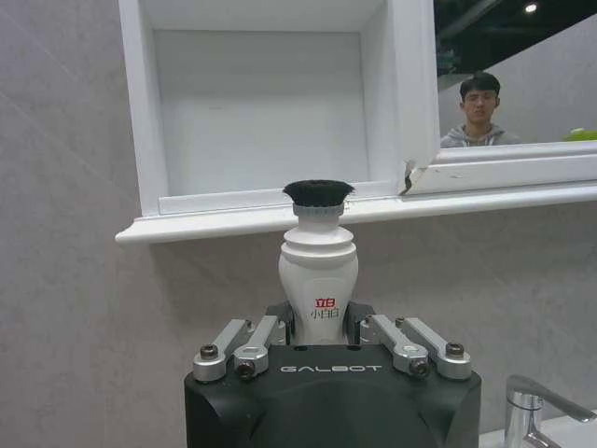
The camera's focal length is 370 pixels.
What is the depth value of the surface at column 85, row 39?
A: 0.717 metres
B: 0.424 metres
B
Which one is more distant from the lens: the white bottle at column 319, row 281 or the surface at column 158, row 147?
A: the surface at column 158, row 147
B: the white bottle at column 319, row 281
A
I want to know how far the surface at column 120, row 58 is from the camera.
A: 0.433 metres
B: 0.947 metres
A
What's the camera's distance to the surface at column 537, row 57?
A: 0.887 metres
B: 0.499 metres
B
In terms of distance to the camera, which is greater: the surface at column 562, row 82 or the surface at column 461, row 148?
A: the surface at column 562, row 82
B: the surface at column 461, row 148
A
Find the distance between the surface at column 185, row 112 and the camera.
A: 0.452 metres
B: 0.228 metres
A
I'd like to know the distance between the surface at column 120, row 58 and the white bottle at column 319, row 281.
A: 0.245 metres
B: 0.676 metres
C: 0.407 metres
C
